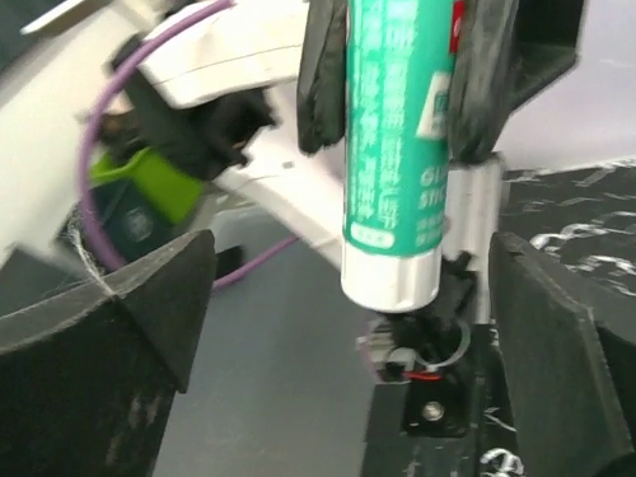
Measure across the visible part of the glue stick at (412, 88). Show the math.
Real span ≈ 1.6 cm
Opposite edges: (348, 86), (448, 90)
Span in the image = √((448 − 348)² + (90 − 86)²) = 100 px
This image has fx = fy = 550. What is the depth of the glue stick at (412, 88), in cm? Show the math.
Distance = focal length × real span / span in the image = 550 × 1.6 / 100 = 8.8 cm
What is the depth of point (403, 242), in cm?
9.6
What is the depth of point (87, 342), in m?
0.08
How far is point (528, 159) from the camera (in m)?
0.80
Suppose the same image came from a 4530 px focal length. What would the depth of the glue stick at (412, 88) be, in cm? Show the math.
Distance = focal length × real span / span in the image = 4530 × 1.6 / 100 = 72.5 cm
